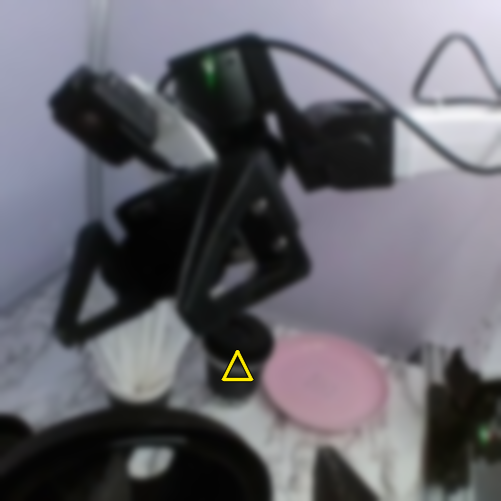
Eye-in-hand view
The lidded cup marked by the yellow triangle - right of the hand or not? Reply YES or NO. YES
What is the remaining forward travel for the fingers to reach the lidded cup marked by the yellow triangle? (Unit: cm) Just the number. 30.7
